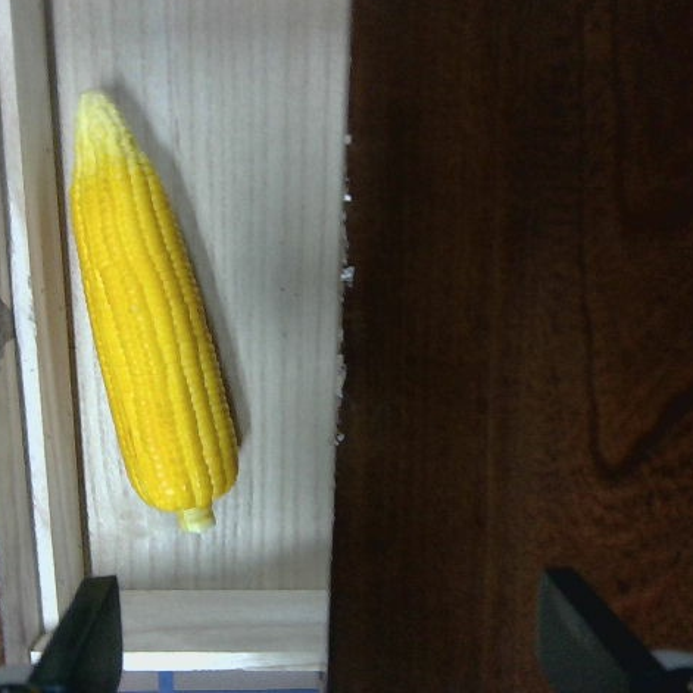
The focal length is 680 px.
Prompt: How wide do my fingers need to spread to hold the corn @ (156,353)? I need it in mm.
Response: 47 mm

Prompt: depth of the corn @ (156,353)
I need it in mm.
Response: 282 mm

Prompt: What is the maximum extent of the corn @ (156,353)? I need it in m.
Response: 0.194 m

